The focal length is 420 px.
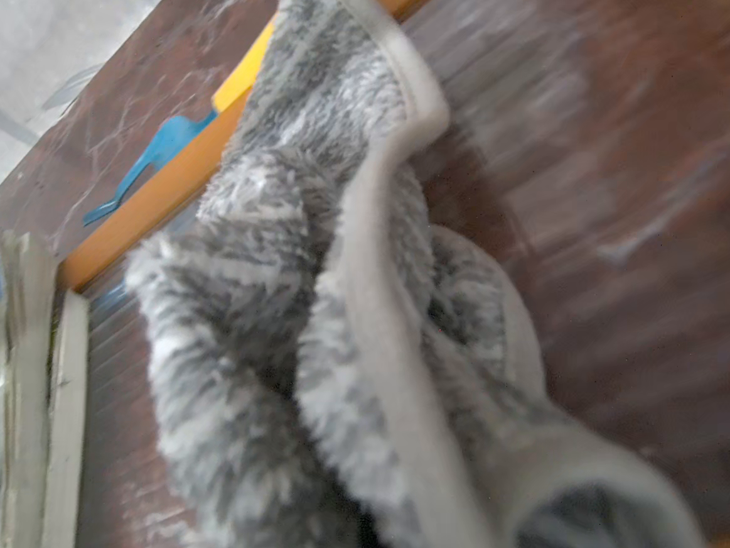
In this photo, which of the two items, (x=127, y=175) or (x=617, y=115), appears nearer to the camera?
(x=617, y=115)

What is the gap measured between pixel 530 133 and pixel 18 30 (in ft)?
1.398

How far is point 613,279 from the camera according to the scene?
10.8cm

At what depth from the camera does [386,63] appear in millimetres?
120

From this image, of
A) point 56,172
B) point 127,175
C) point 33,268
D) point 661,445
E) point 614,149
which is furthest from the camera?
point 56,172

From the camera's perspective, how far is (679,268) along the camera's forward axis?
102 mm

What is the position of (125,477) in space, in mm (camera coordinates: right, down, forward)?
(-104, 82, 174)

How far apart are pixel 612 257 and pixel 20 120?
513 millimetres

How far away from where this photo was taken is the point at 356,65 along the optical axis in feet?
0.411

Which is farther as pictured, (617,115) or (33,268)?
(33,268)

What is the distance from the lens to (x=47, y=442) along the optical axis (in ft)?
0.589

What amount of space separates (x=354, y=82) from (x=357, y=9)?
0.023m

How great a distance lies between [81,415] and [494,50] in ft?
0.756

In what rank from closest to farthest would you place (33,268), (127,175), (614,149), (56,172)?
1. (614,149)
2. (33,268)
3. (127,175)
4. (56,172)

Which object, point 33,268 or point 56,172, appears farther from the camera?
point 56,172

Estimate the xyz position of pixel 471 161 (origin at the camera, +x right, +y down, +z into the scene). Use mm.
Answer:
(32, -33, 136)

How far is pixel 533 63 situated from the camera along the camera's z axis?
0.135m

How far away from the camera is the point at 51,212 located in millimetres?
307

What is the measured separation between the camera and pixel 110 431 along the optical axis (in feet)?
0.619

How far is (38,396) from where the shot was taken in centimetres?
18.3

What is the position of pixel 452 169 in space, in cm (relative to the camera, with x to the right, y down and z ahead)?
(2.7, -3.1, 13.8)

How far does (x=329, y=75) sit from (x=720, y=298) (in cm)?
11.0

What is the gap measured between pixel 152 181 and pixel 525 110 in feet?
0.542
